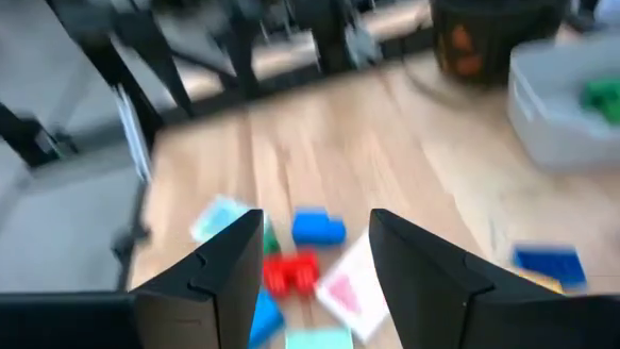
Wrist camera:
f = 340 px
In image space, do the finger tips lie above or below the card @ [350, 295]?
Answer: Above
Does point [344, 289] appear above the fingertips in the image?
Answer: No
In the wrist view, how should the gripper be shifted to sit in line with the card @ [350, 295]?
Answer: Right by 57 mm, down by 187 mm
